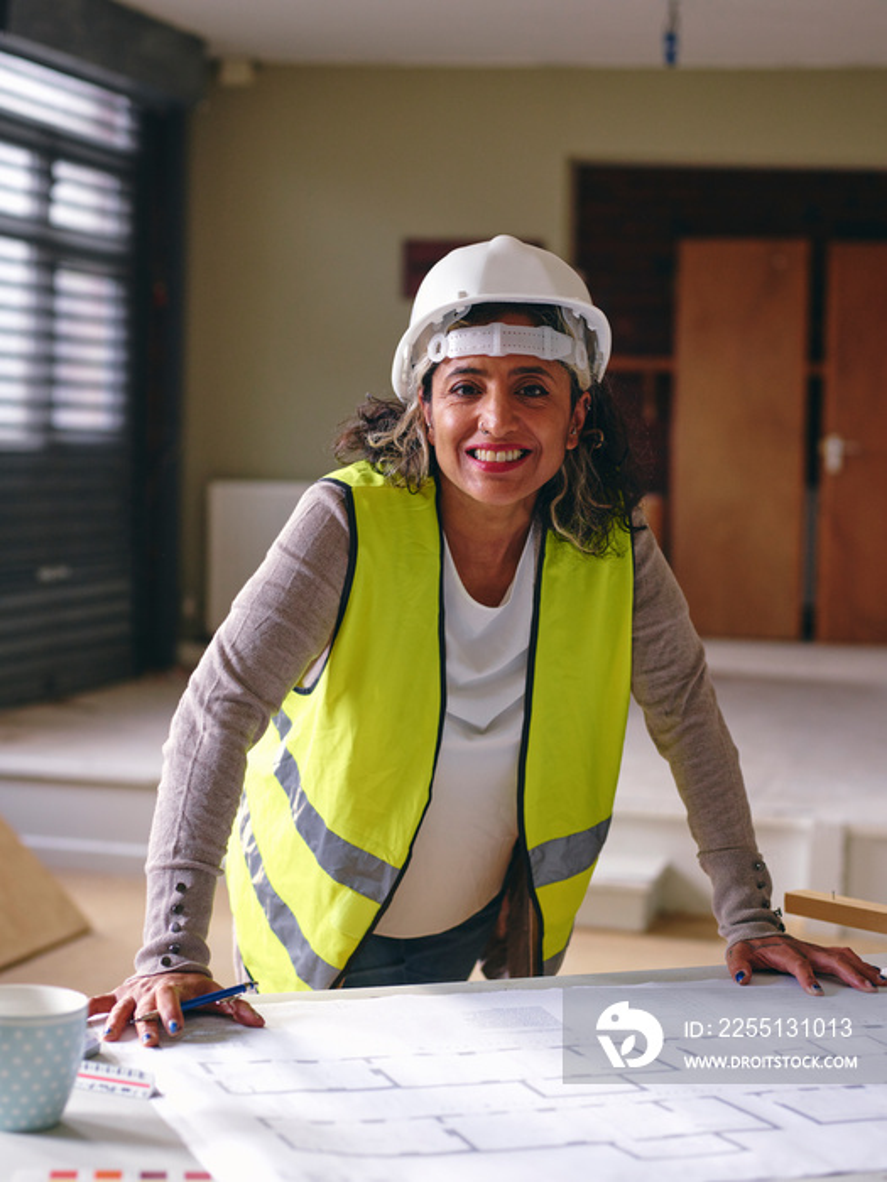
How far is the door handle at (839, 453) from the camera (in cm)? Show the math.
Edge pixels: (833, 432), (833, 476)
Actual span ≈ 22.1 cm
Span in pixels = 476 - 432 = 44 px
Focal length ≈ 1420 px
Distance = focal length · actual span / span in pixels = 1420 · 22.1 / 44 = 713.2 cm
